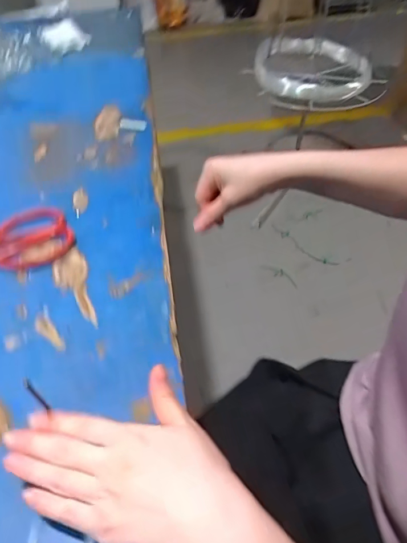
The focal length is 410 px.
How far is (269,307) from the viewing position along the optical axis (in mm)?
1314

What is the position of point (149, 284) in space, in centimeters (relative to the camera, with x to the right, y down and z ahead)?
(-5.7, 1.4, 43.3)

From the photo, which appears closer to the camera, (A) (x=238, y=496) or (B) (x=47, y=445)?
(A) (x=238, y=496)

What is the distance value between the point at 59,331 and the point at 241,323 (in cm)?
93.5

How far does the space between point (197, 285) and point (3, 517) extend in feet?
3.466

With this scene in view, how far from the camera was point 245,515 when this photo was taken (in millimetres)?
230

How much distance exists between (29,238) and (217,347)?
84.3 cm

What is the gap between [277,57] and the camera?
1454 millimetres

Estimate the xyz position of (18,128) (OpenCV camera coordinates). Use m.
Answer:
(-0.329, -0.255, 0.736)

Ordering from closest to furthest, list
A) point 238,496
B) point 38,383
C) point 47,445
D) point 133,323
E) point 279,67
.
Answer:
1. point 238,496
2. point 47,445
3. point 38,383
4. point 133,323
5. point 279,67

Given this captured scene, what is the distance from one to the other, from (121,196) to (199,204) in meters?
0.121

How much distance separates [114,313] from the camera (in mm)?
406

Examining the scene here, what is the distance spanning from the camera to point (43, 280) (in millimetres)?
439

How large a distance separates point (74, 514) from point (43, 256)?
284 mm

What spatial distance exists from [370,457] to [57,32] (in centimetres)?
101.8

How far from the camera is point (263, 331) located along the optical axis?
1.276m

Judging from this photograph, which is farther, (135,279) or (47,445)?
(135,279)

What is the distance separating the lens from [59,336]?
15.39 inches

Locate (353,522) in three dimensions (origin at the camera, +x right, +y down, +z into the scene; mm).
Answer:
(122, 204, 336)

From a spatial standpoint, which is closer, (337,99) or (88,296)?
(88,296)

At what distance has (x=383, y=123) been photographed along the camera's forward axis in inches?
78.98

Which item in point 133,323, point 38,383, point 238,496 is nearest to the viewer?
point 238,496

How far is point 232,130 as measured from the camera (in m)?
1.927
